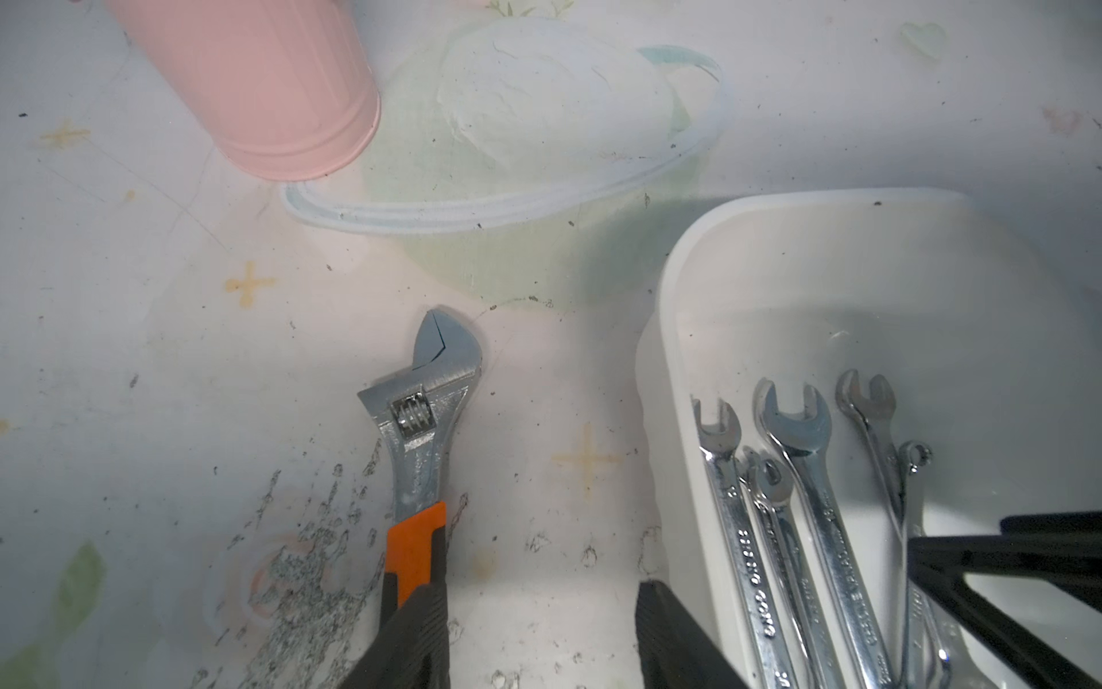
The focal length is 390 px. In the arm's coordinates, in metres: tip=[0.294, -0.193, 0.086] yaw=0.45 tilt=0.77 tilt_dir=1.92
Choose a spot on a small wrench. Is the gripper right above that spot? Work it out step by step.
Small wrench: at (721, 436)
Spot straight below the gripper: (520, 547)
Error right in the image ≈ 0.095 m
Error up in the image ≈ 0.045 m
Image right, in the arm's axes = (cos(yaw), sin(yaw)) = (cos(0.45), sin(0.45)) = (0.900, 0.435)
Image up, in the arm's axes = (-sin(yaw), cos(yaw)) = (-0.435, 0.900)
Move = error right * image right + error up * image up = 0.095 * (0.900, 0.435) + 0.045 * (-0.435, 0.900) = (0.066, 0.082) m
Target = tip + move = (0.294, -0.193) + (0.066, 0.082) = (0.360, -0.111) m
Distance to move = sqrt(0.066^2 + 0.082^2) = 0.105 m
Lined up (within 0.02 m)? 0.105 >= 0.02, so no
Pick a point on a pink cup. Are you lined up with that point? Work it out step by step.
Pink cup: at (262, 63)
Spot straight below the gripper: (520, 547)
Error right in the image ≈ -0.112 m
Error up in the image ≈ 0.181 m
Image right, in the arm's axes = (cos(yaw), sin(yaw)) = (cos(0.45), sin(0.45)) = (0.900, 0.435)
Image up, in the arm's axes = (-sin(yaw), cos(yaw)) = (-0.435, 0.900)
Move = error right * image right + error up * image up = -0.112 * (0.900, 0.435) + 0.181 * (-0.435, 0.900) = (-0.180, 0.114) m
Target = tip + move = (0.294, -0.193) + (-0.180, 0.114) = (0.114, -0.079) m
Distance to move = sqrt((-0.180)^2 + 0.114^2) = 0.213 m
Lined up (within 0.02 m)? 0.213 >= 0.02, so no
